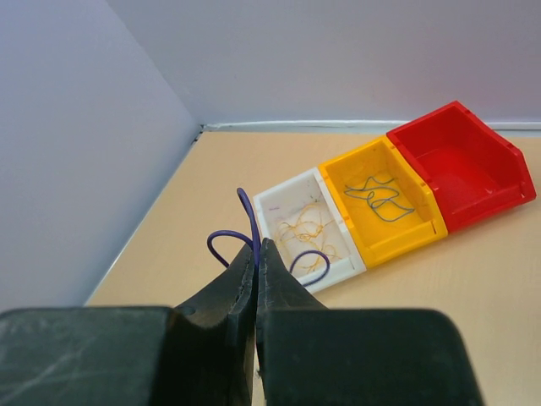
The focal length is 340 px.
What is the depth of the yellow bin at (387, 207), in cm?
53.1
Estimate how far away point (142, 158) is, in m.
0.82
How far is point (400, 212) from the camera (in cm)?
51.8
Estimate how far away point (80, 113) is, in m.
0.69
